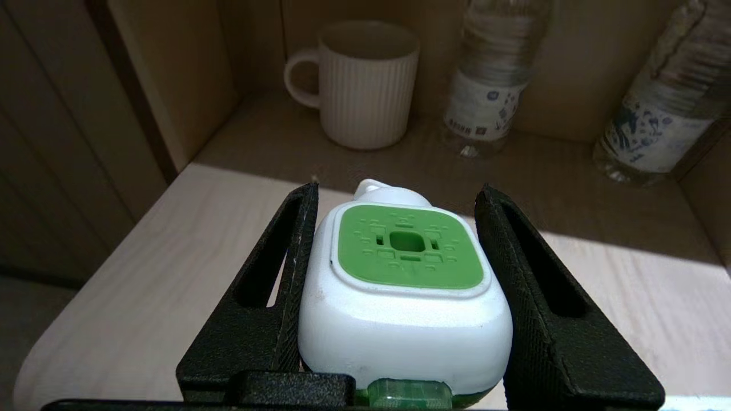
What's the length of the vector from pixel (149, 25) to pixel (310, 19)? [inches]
roughly 6.3 inches

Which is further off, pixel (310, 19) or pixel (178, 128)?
pixel (310, 19)

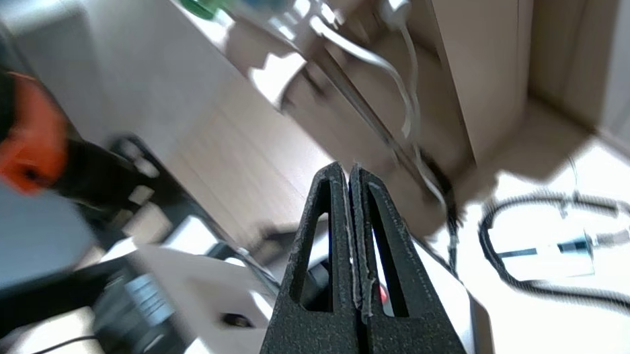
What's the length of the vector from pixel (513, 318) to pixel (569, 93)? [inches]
roughly 22.4 inches

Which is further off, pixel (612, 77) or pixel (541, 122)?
pixel (541, 122)

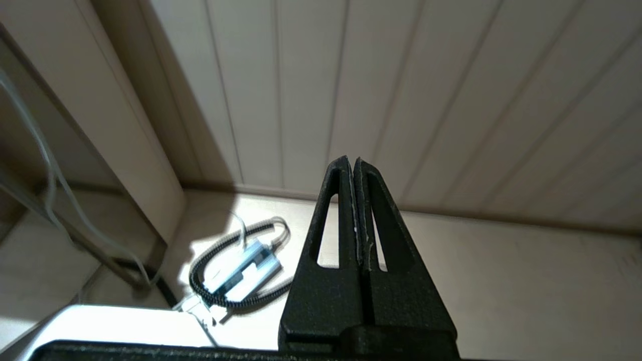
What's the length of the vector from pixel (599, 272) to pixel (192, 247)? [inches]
roughly 35.0 inches

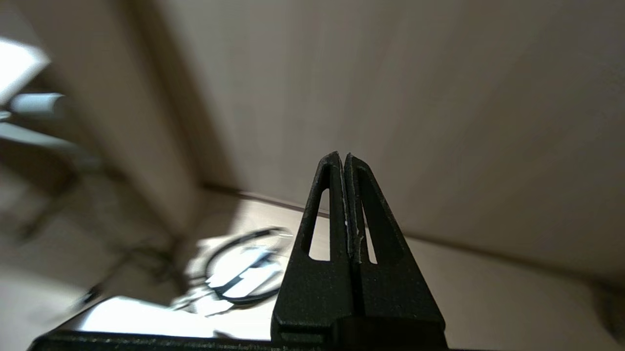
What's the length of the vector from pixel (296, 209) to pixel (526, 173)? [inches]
roughly 22.0 inches

